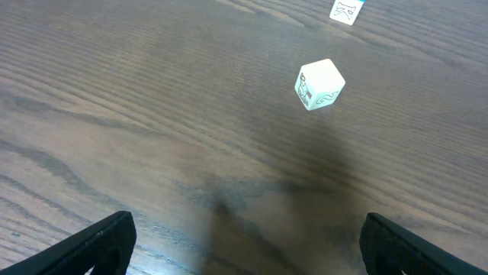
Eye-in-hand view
Q: I'd like to know the width of the white block at (321,82). In centimeters, please.
A: about 4.0 centimetres
Q: At what distance from the camera does the white block at (321,82) appear in centimeters?
A: about 20.8 centimetres
